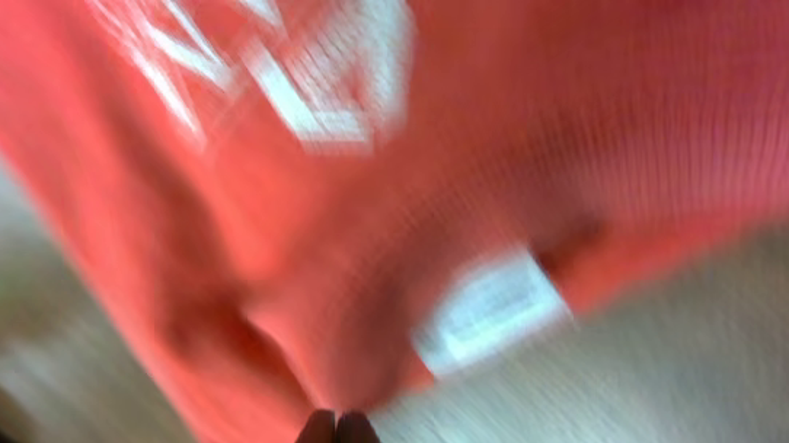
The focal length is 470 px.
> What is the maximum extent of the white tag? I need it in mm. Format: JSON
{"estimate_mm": 43}
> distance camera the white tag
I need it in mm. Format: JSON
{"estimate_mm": 128}
